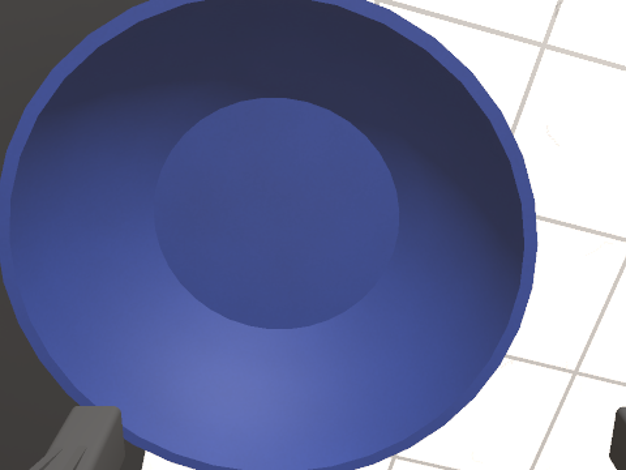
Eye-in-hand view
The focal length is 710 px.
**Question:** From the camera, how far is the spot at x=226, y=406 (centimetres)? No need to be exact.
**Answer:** 20 cm

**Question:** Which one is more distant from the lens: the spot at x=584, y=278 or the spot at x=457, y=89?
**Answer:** The spot at x=584, y=278

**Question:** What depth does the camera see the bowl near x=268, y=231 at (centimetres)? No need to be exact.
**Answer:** 19 cm

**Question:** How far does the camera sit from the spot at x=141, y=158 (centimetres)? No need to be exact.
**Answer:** 18 cm

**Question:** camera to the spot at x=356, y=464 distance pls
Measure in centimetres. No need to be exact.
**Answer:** 18 cm

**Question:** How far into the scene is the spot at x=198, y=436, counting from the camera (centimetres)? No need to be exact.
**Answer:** 19 cm

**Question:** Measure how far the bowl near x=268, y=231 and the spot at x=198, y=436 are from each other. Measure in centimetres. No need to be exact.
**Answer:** 6 cm

